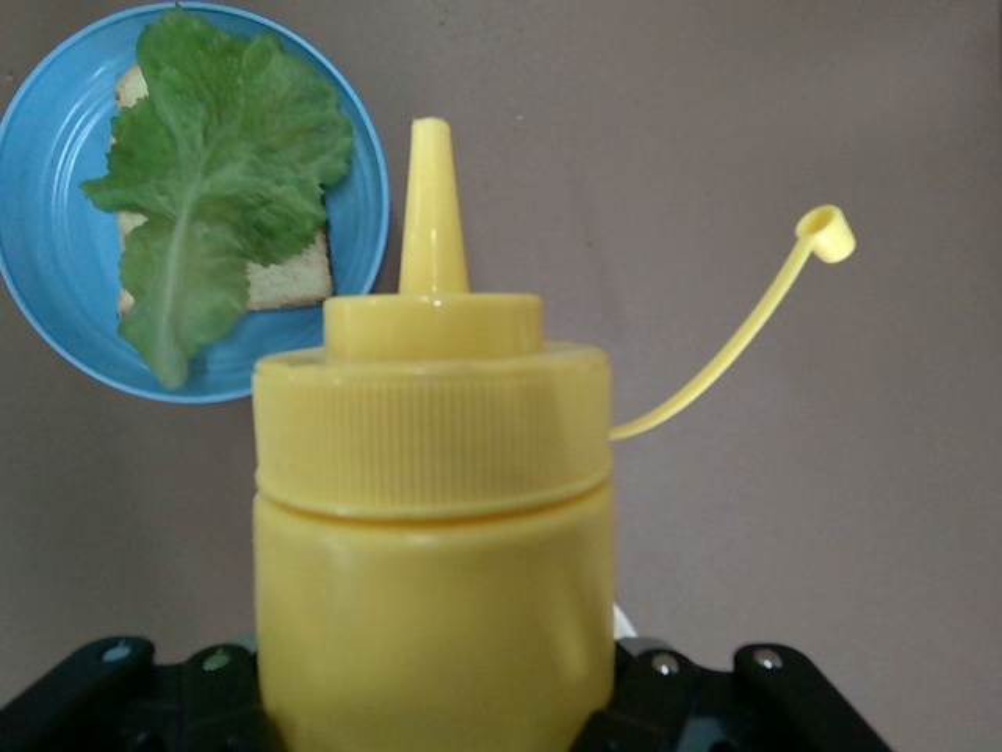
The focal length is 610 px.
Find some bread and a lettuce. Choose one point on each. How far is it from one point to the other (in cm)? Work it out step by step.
Bread: at (290, 282), depth ≈ 30.9 cm
Lettuce: at (221, 174), depth ≈ 28.7 cm
Gap across the image ≈ 5.5 cm
Depth gap = 30.9 − 28.7 = 2.2 cm
Straight-line distance = √(gap across the image² + depth gap²) = √(5.5² + 2.2²) = 5.9 cm
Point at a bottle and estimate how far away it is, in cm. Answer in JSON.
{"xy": [431, 519], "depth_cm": 8.0}
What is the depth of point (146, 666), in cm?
10.2
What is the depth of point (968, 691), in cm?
34.1
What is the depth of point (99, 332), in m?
0.31
